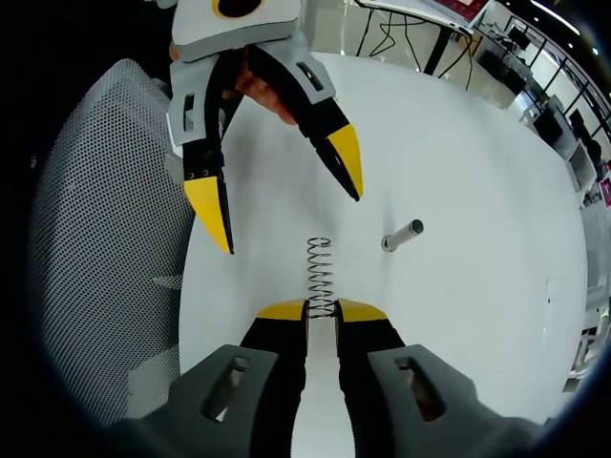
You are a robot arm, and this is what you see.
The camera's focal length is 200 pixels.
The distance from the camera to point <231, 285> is 6.8 inches.
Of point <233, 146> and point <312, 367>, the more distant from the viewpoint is point <233, 146>.
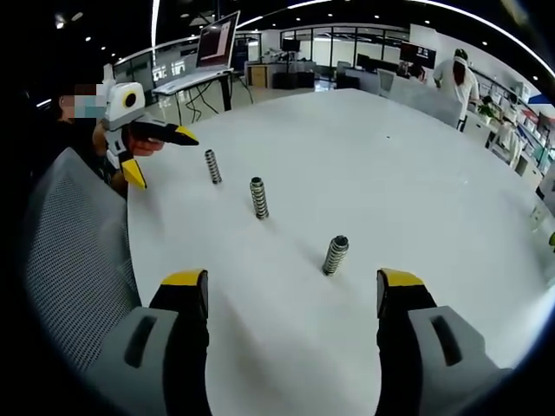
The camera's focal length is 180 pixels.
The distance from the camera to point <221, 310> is 5.9 inches.
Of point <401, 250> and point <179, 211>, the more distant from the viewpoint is point <179, 211>.
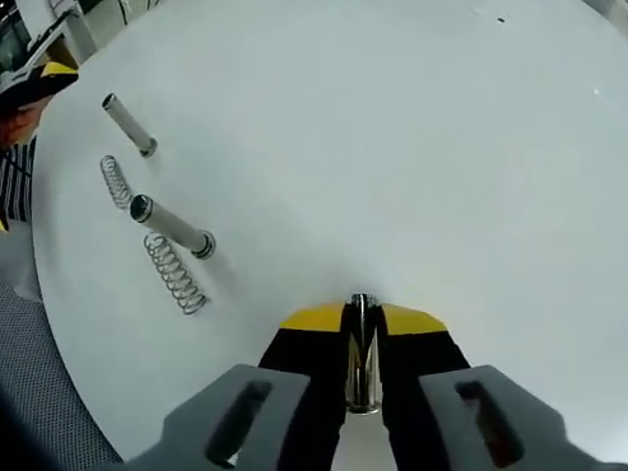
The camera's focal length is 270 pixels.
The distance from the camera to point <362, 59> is 8.1 inches.
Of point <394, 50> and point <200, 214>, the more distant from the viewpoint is point <394, 50>.
